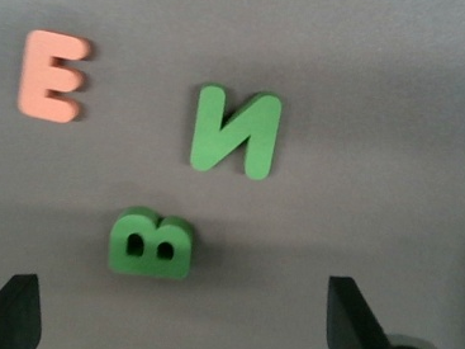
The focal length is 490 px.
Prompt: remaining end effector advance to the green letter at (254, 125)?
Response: 19 millimetres

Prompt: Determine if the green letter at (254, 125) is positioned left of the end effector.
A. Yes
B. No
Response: B

